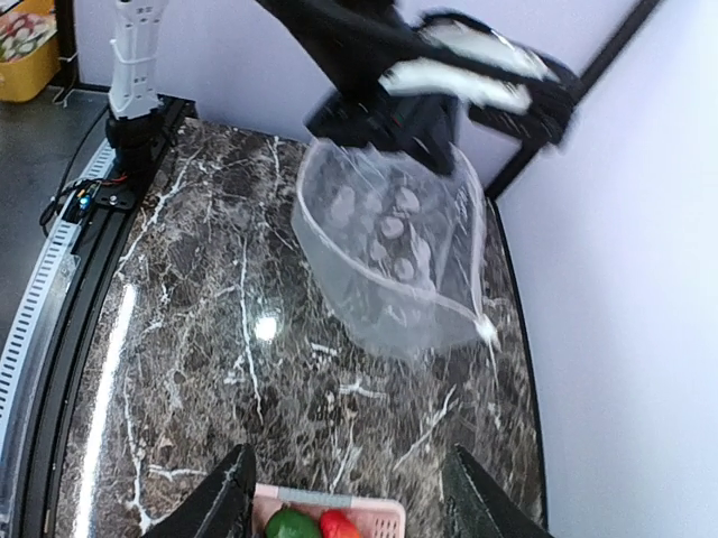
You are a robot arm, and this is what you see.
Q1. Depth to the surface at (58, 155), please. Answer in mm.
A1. 530 millimeters

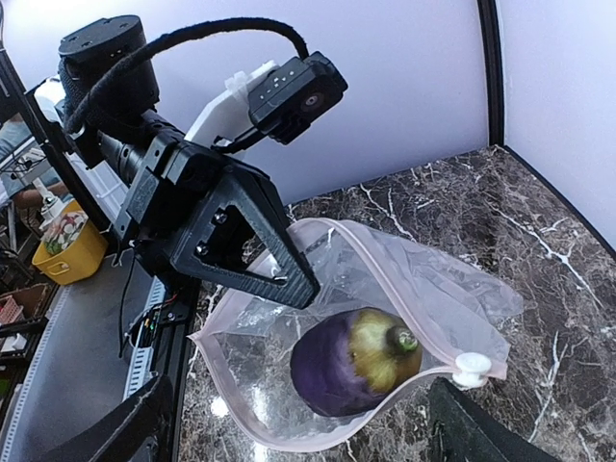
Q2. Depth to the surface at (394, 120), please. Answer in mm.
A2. 668 millimeters

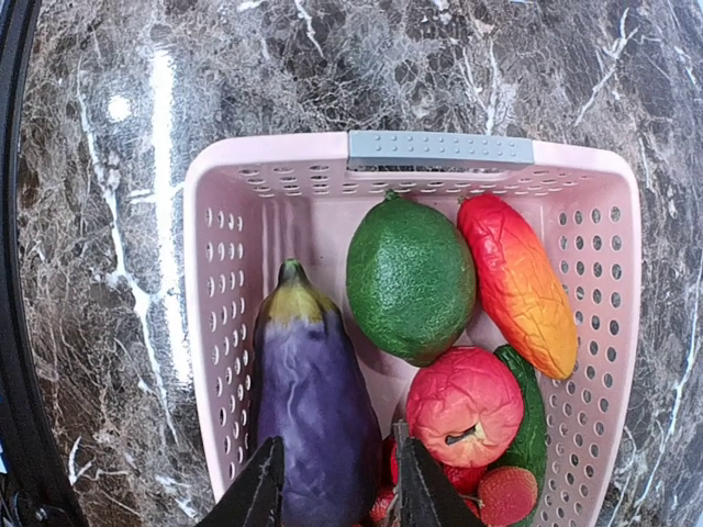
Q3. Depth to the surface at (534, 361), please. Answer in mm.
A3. 188 millimeters

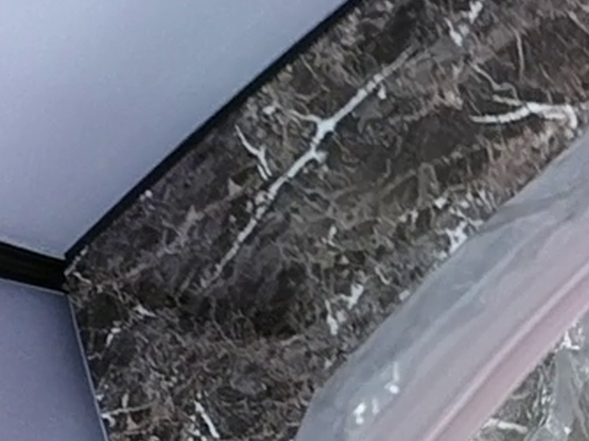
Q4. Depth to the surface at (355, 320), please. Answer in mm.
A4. 455 millimeters

